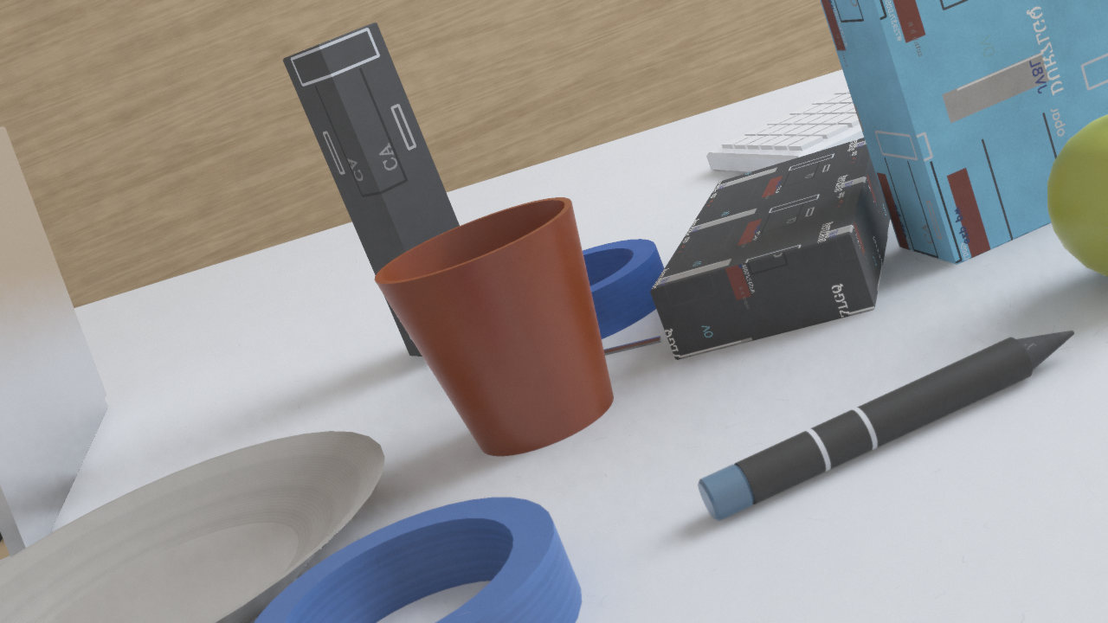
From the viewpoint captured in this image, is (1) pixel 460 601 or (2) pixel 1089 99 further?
(2) pixel 1089 99

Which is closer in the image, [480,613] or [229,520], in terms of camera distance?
[480,613]

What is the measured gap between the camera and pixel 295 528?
1.806 feet

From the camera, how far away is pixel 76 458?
2.635 feet

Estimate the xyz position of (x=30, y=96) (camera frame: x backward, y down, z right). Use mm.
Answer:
(-3260, -526, -1280)

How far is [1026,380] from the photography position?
436 millimetres

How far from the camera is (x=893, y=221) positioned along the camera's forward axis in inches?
24.00

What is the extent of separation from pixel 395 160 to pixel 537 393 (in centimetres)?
22.4

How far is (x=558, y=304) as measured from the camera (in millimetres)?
529

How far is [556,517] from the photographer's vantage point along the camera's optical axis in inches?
18.63

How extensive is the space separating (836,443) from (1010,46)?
0.224m

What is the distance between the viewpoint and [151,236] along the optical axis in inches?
132.61

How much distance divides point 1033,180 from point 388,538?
1.028 ft

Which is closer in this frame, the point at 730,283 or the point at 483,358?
the point at 483,358

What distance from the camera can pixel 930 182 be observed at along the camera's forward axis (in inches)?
21.86

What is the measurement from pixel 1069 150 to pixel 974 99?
0.091 metres

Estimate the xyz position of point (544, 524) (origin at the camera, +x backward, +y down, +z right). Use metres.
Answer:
(-0.409, 0.065, -0.003)
